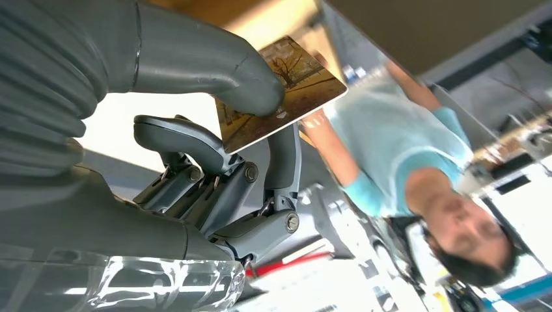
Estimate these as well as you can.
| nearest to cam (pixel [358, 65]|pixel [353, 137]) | Pixel [358, 65]. |
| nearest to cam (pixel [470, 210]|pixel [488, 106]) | Pixel [470, 210]. |
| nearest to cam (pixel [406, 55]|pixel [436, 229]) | Pixel [406, 55]. |
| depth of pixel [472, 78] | 308.5 cm. |
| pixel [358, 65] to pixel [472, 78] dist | 331.0 cm. |
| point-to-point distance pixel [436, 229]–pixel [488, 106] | 294.7 cm. |
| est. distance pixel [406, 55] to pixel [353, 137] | 70.3 cm. |
